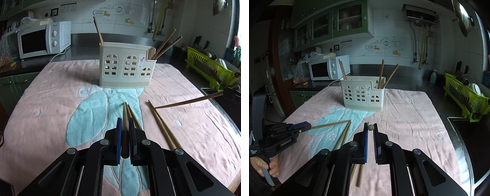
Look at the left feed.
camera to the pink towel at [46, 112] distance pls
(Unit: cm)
24.4 cm, roughly.
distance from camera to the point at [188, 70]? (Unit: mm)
I'd say 724 mm.
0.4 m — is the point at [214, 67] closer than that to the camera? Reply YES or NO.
NO.
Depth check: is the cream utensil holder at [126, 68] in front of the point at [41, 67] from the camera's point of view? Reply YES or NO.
YES.
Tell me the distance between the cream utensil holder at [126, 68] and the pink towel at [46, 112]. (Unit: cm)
Around 27.7 cm, point to point.
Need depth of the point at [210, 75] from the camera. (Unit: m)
Depth: 0.531 m.
